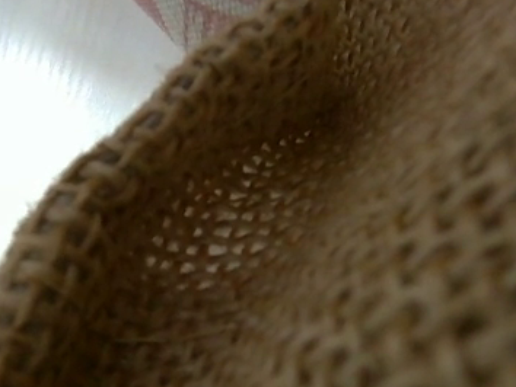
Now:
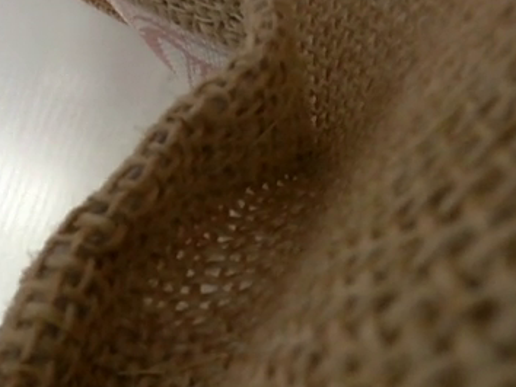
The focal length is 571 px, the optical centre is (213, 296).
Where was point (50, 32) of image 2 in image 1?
out of view
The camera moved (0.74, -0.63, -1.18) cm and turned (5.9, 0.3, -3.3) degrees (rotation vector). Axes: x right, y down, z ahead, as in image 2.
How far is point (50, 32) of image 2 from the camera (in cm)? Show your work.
Same point in image 1: out of view, so can't triangulate
Depth by eye: about 21.9 cm
